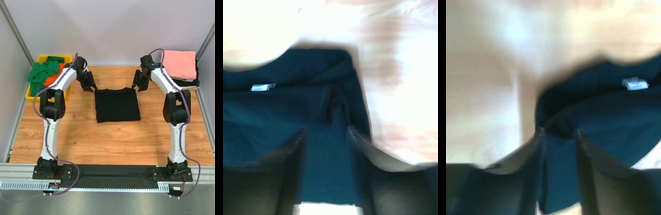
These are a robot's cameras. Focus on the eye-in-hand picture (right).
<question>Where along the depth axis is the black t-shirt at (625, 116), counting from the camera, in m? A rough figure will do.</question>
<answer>Looks like 0.22 metres.</answer>
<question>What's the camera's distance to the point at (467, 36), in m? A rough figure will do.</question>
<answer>0.12 metres from the camera.</answer>
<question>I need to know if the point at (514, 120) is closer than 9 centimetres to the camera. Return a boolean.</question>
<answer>false</answer>
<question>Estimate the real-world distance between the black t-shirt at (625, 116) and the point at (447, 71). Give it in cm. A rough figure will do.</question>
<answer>Straight line: 19 centimetres.</answer>
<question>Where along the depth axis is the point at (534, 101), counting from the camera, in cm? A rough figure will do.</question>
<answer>Looks like 18 centimetres.</answer>
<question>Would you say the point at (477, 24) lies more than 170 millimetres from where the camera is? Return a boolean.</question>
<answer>false</answer>
